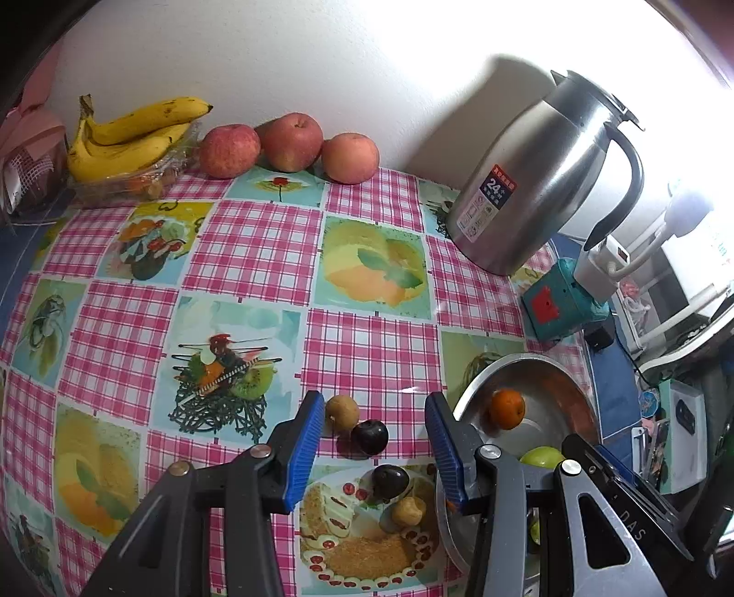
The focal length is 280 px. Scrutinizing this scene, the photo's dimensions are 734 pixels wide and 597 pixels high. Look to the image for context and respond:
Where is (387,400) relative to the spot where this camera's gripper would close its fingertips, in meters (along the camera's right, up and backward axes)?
(0.013, -0.029, -0.097)

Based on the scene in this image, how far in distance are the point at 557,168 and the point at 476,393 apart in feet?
0.78

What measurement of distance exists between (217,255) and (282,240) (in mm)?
68

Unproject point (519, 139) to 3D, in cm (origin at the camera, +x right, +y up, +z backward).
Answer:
(15.1, 18.8, -21.4)

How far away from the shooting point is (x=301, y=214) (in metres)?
0.29

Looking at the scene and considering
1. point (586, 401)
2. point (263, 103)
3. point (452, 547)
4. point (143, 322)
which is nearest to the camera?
point (452, 547)

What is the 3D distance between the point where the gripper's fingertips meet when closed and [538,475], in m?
0.08

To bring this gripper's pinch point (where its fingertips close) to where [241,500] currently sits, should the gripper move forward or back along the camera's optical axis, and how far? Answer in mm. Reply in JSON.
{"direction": "back", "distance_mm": 75}

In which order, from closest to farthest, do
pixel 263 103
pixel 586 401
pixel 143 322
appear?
pixel 143 322, pixel 586 401, pixel 263 103

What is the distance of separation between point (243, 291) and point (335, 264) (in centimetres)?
9.2

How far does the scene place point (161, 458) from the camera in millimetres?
154

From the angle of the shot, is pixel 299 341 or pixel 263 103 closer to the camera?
pixel 299 341

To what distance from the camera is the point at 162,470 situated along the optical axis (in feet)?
0.49

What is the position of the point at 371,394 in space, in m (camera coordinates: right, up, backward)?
(0.000, -0.058, -0.227)

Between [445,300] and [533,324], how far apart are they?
0.13 m

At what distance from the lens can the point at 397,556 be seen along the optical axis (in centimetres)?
16.9

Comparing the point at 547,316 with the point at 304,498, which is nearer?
the point at 304,498

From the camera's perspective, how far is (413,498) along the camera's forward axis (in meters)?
0.18

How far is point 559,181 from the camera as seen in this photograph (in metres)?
0.22

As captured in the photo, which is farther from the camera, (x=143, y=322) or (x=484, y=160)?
(x=484, y=160)

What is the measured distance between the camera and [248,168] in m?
0.29

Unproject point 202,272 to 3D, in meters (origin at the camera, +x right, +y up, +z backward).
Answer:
(-0.160, 0.048, -0.228)

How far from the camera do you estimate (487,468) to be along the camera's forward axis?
0.07 m

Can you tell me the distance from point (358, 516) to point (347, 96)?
0.46 metres

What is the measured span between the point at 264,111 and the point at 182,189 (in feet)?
0.50

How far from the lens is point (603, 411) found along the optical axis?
0.30 meters

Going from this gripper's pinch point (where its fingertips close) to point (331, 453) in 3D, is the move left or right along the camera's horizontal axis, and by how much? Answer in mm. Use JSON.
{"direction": "left", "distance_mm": 31}
